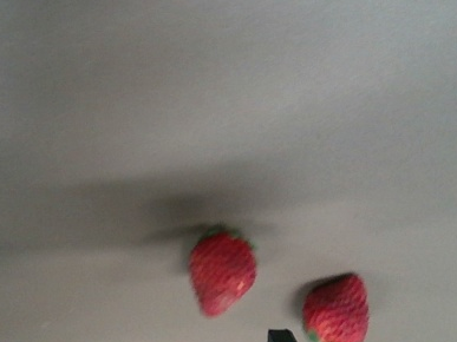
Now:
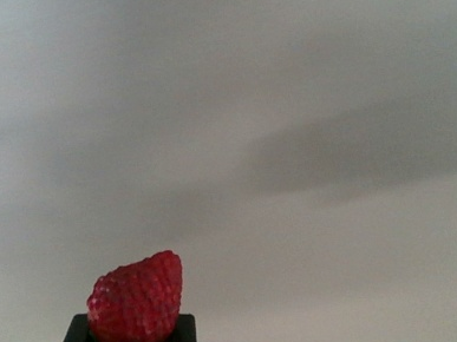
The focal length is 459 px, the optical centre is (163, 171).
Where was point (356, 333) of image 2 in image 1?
out of view
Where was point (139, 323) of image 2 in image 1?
moved
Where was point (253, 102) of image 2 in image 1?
out of view
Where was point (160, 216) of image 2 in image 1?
out of view
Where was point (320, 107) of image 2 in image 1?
out of view
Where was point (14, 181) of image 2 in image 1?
out of view
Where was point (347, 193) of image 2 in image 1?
out of view
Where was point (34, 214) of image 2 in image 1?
out of view
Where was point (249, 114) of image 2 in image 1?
out of view
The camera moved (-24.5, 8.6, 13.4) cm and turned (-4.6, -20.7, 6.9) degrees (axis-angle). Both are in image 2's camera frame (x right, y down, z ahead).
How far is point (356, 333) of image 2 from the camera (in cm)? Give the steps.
In image 1: out of view, so can't triangulate
Depth by eye ≈ 25.2 cm
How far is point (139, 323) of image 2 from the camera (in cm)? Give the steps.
In image 1: it moved, so can't triangulate
Depth by eye ≈ 13.9 cm
